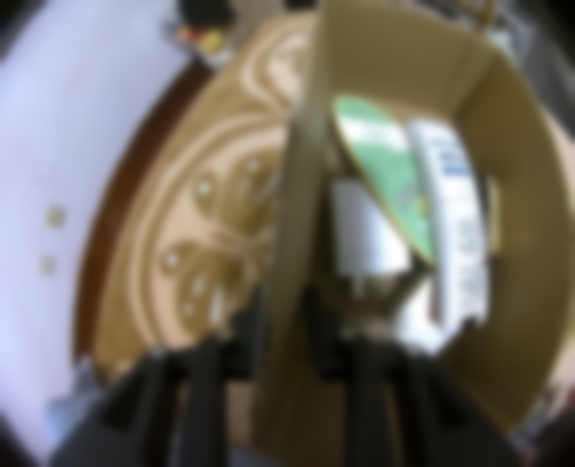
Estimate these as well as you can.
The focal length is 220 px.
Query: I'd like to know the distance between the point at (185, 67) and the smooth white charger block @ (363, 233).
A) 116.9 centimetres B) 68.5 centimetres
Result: A)
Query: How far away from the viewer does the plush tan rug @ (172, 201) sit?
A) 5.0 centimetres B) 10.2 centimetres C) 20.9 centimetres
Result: C)
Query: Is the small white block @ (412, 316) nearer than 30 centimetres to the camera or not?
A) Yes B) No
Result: A)
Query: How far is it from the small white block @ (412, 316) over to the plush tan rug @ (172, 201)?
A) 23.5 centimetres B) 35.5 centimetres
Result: A)
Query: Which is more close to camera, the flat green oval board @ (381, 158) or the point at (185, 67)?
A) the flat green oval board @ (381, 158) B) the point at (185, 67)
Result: A)
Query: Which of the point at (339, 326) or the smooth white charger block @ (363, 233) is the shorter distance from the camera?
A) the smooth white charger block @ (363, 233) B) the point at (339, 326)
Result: B)
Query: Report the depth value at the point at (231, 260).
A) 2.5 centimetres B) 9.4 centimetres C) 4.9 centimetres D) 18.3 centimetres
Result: D)
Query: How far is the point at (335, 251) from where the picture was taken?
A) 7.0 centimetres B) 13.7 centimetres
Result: B)
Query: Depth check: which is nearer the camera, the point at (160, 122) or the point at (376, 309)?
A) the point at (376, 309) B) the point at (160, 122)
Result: A)
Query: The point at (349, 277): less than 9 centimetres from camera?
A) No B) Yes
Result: A)
